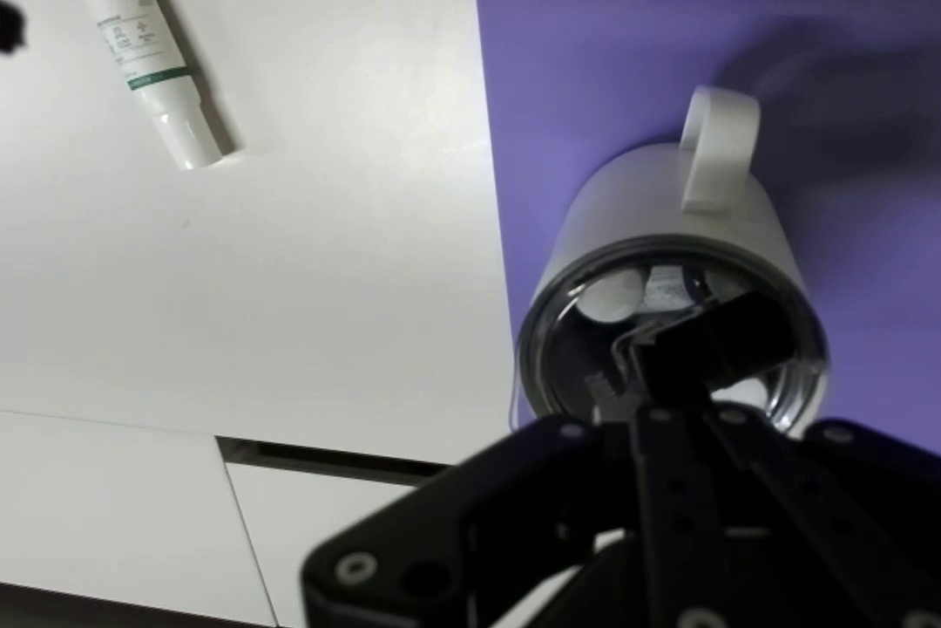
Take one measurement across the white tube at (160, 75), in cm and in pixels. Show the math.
Actual size ~ 2.2 cm
Edge pixels: (132, 90), (184, 64)
Size in pixels = sqrt((184 - 132)**2 + (90 - 64)**2) = 58 px
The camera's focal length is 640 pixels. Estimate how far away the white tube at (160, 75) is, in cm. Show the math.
Distance from the camera = focal length * actual size / size in pixels = 640 * 2.2 / 58 = 24.3 cm
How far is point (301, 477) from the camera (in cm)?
37.5
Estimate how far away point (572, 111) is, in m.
0.24
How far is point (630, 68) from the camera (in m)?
0.23
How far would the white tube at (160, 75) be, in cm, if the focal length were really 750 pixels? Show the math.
Distance from the camera = focal length * actual size / size in pixels = 750 * 2.2 / 58 = 28.4 cm
